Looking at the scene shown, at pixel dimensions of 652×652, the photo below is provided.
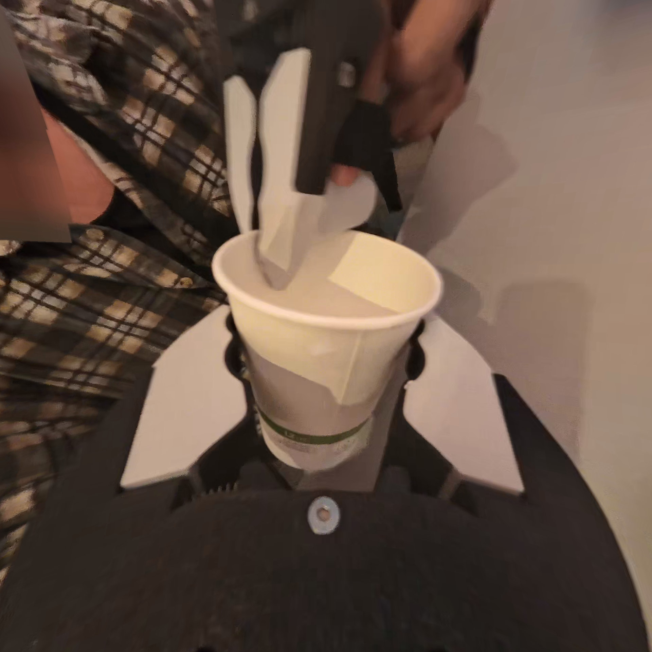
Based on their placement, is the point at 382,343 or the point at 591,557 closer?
the point at 591,557

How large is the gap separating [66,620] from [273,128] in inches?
5.27

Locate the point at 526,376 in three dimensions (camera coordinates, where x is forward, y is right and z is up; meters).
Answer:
(0.181, 0.133, -0.034)

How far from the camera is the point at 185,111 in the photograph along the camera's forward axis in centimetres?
26.2

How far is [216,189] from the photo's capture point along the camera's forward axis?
0.284 metres

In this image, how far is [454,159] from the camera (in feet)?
0.828

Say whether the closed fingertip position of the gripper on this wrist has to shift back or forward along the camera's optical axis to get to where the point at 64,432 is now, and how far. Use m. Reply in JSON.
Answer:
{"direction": "forward", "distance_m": 0.100}

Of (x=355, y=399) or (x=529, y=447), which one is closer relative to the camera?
(x=529, y=447)

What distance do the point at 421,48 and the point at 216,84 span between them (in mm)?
266

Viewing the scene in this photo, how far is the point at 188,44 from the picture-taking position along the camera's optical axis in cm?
25.9

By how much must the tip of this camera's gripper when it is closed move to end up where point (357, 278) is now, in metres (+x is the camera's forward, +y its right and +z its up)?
(0.003, 0.017, 0.016)

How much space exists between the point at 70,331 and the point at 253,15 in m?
0.279

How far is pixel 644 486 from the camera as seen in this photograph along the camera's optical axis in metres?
0.141

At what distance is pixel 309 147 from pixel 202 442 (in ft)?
0.314

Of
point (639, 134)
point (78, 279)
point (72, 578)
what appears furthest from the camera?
point (78, 279)

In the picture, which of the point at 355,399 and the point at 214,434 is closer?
the point at 214,434

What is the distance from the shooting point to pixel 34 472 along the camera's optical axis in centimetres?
21.5

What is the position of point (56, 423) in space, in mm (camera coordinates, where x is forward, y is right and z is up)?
(246, -242, -88)

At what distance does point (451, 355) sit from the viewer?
0.095 meters

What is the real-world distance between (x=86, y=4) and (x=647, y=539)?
1.733 feet

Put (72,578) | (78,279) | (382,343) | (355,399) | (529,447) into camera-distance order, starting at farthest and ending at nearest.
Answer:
1. (78,279)
2. (355,399)
3. (382,343)
4. (529,447)
5. (72,578)

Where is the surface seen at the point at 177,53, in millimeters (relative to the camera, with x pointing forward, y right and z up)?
(256, -139, 254)

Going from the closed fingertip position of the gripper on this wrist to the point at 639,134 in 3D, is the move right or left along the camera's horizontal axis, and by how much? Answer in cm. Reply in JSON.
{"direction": "right", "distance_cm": 20.5}

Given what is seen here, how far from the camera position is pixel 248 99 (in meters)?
0.113

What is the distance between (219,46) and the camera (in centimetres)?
12.0

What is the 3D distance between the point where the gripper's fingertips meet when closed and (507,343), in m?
0.138

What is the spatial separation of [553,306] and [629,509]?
0.116 metres
